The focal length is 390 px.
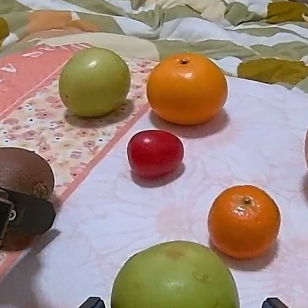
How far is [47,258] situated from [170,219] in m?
0.07

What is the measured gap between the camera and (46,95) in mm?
346

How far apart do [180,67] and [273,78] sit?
0.51 metres

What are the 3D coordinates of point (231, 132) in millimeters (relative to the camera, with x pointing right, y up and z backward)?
(56, 17, -291)

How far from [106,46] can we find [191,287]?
0.75 metres

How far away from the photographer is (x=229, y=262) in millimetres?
196

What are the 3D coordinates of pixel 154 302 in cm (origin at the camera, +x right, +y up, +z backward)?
(0.0, -4.5, -11.7)

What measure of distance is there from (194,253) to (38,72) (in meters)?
0.30

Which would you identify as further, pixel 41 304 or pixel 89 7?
pixel 89 7

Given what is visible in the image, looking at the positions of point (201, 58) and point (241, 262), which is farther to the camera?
point (201, 58)

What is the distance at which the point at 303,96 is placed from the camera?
337 millimetres

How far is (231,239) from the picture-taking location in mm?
188

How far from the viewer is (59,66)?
0.39m

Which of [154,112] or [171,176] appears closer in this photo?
[171,176]

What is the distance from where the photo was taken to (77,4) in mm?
1011

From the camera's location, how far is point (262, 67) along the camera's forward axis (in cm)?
76.1

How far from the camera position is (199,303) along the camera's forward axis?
0.12 m
